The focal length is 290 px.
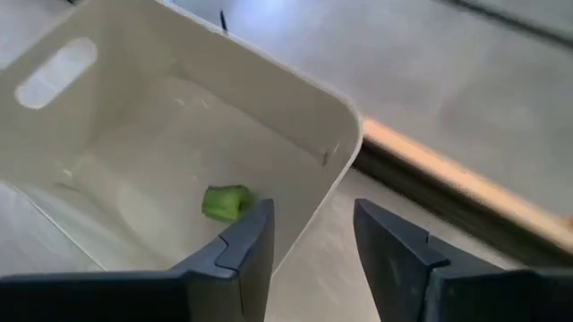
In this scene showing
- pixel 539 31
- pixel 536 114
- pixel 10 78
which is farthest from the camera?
pixel 539 31

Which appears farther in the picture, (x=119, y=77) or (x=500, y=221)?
(x=119, y=77)

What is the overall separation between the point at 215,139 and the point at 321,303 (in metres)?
0.14

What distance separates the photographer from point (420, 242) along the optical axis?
0.07 metres

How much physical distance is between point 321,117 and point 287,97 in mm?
24

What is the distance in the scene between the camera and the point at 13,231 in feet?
0.70

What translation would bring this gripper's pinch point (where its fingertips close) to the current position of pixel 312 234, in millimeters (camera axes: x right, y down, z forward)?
(4, 31, 89)

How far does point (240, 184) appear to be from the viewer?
210mm

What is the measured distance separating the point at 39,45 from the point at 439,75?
2.338 ft

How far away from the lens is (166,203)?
0.21 meters

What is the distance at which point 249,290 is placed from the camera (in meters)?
0.07

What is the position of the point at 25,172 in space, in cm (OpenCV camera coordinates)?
(-17.6, 0.7, 19.0)

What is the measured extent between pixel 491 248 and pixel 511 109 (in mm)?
592

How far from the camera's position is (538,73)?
65.7 centimetres

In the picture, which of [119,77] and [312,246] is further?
[119,77]

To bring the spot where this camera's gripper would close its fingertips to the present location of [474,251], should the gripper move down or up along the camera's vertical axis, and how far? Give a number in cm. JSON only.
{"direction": "down", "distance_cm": 4.0}

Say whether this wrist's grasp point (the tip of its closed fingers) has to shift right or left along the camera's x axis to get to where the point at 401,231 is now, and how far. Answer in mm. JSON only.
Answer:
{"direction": "right", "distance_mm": 19}

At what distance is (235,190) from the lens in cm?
18.9

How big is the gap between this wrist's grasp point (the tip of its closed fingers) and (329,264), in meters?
0.10

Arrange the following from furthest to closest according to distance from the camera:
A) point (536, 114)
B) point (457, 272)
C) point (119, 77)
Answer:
point (536, 114) > point (119, 77) > point (457, 272)

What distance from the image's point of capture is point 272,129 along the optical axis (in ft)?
0.73

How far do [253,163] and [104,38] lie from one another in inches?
5.24

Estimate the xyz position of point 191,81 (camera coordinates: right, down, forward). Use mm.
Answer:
(-85, -67, 243)

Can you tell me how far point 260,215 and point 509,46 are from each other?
0.85 metres

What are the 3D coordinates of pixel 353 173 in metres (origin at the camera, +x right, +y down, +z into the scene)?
(0.044, 0.009, 0.210)

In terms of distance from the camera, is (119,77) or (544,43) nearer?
(119,77)

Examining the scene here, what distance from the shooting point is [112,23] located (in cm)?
19.5
